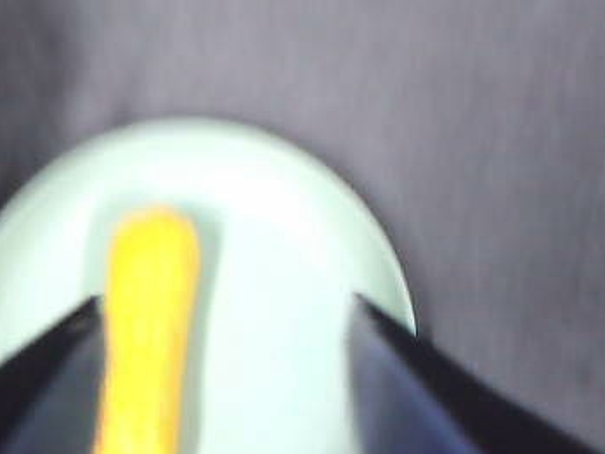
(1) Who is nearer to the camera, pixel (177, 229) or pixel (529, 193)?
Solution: Pixel (177, 229).
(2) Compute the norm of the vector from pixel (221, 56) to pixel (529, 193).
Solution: Around 171 millimeters.
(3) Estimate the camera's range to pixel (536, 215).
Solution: Around 390 millimeters.
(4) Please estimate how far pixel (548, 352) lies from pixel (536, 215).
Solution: Around 65 millimeters.
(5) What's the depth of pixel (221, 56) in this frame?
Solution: Around 410 millimeters.
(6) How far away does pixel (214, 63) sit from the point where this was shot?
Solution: Around 409 millimeters.
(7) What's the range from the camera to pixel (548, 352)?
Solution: Around 370 millimeters.
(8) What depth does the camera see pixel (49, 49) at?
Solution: Around 406 millimeters.
